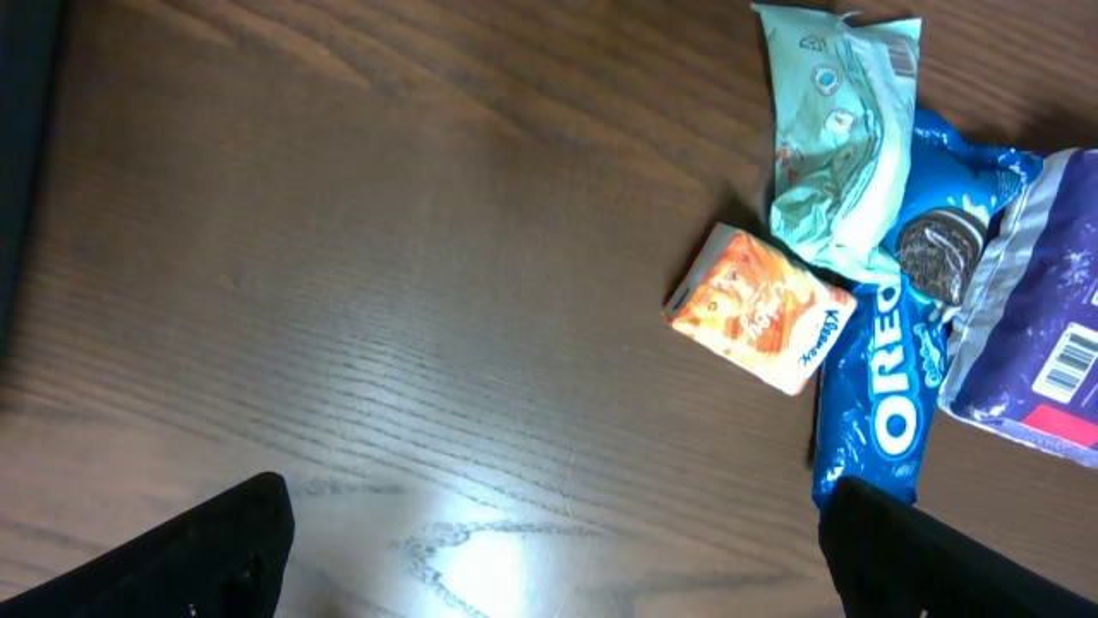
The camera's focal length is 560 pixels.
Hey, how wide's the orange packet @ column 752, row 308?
5.1 cm or so.
